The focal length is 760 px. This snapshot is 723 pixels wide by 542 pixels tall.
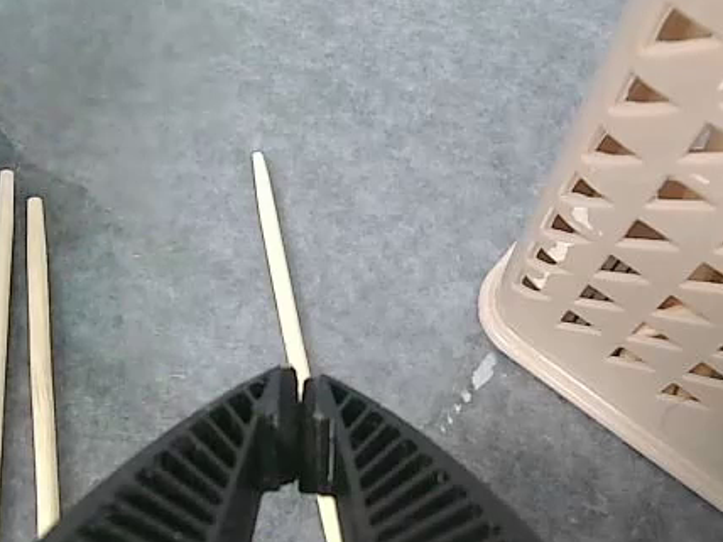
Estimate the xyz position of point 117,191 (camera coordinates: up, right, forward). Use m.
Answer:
(0.026, -0.081, 0.254)

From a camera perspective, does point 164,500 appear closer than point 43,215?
Yes

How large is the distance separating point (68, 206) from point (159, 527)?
0.18 meters

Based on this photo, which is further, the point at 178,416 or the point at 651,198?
the point at 178,416

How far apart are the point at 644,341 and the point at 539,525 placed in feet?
0.20

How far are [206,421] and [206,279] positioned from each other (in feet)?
0.44

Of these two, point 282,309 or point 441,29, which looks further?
point 441,29

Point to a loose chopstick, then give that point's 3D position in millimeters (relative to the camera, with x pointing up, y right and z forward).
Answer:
[277,254], at (5, -27, 244)

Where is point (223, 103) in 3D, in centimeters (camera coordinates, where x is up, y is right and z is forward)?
(6.0, -5.0, 27.5)

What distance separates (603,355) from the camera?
0.671 ft

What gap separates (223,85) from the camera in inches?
10.97

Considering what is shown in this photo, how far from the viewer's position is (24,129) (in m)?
0.26

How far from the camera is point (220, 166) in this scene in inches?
10.29

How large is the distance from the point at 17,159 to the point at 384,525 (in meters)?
0.21

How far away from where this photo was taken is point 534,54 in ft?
0.97

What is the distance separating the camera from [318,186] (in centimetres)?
26.0

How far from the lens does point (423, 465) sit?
10.8cm

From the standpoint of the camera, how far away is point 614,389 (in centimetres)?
21.3
